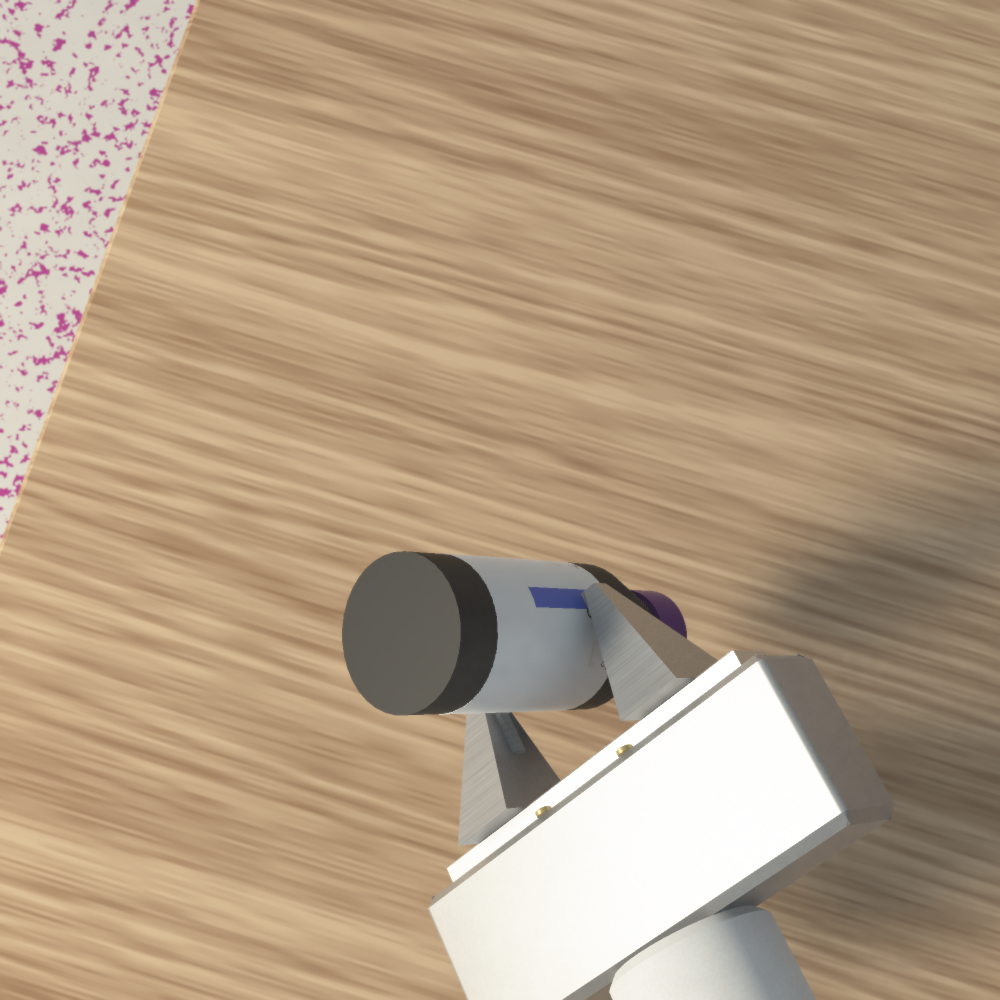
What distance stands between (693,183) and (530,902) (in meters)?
0.27

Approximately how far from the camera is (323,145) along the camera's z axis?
2.079 feet

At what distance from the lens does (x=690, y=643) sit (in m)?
0.50

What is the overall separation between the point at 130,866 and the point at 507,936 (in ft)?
0.50

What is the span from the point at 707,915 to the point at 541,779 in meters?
0.08

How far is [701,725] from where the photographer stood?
1.522ft

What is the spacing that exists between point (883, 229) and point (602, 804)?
257mm

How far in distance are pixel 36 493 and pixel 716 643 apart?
240 millimetres

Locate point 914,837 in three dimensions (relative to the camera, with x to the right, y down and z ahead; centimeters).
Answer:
(13.9, 11.3, 59.2)

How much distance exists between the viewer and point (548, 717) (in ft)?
1.96

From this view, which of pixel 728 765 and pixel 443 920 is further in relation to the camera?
pixel 443 920

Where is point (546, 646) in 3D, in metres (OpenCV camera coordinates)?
(0.013, 0.041, 0.490)

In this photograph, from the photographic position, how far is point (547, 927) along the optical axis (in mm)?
493

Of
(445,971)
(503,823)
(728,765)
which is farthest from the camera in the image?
(445,971)

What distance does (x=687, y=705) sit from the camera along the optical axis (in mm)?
471

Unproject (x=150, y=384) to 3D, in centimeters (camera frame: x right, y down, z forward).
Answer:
(-12.2, -4.0, 61.7)

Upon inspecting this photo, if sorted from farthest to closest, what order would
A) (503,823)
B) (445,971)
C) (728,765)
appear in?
(445,971) → (503,823) → (728,765)

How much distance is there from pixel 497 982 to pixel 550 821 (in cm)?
5.0

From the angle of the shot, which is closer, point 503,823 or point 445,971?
point 503,823

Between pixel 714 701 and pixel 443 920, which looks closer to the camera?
pixel 714 701

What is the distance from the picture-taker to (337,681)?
59.9cm

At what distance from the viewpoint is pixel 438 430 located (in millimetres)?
615

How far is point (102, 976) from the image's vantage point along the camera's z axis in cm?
58.0
